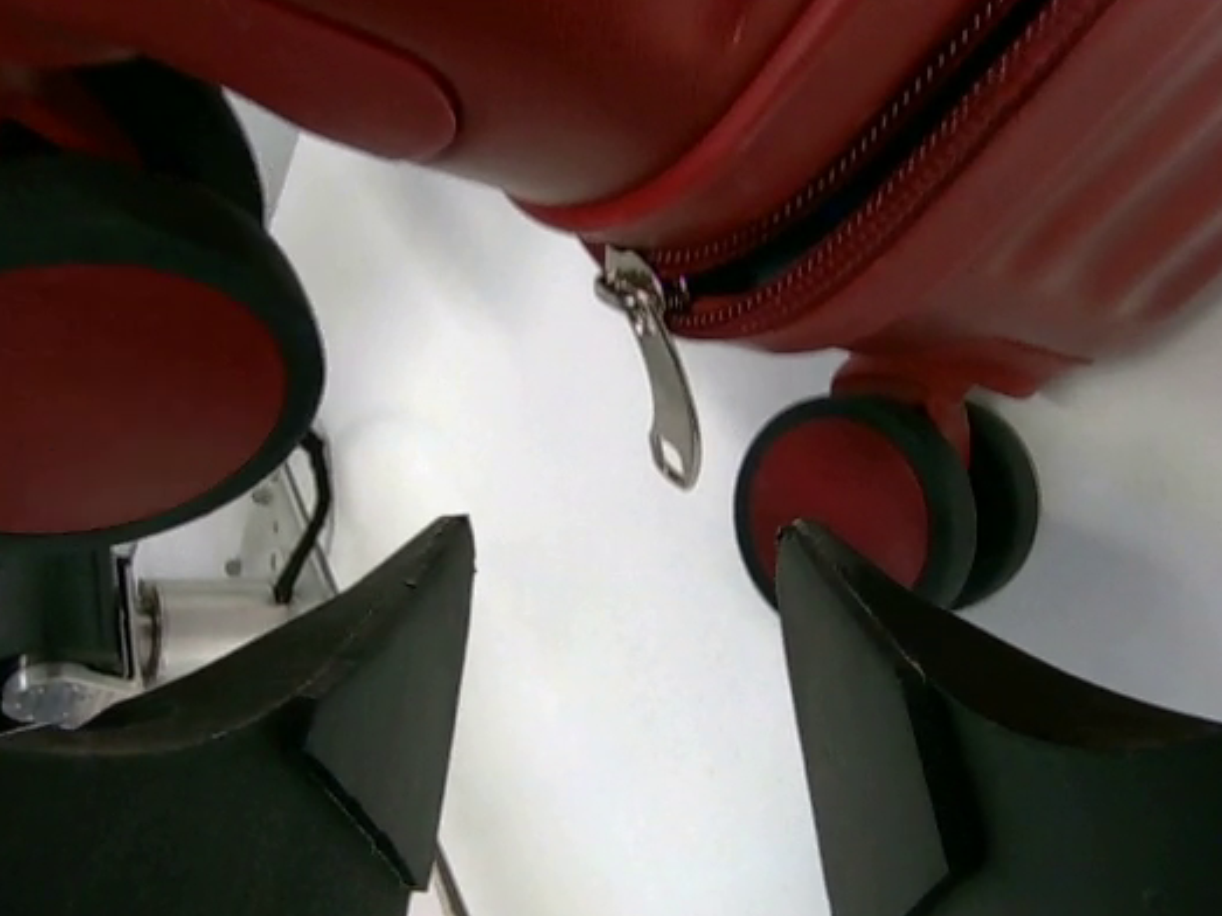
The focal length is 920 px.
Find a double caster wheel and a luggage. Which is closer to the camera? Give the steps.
Double caster wheel: at (861, 466), depth ≈ 19.2 cm
Luggage: at (942, 103), depth ≈ 9.8 cm
Depths: 9.8 < 19.2
Answer: luggage
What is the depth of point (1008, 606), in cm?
21.4
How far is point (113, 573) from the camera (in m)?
0.441
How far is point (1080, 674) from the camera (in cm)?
20.0
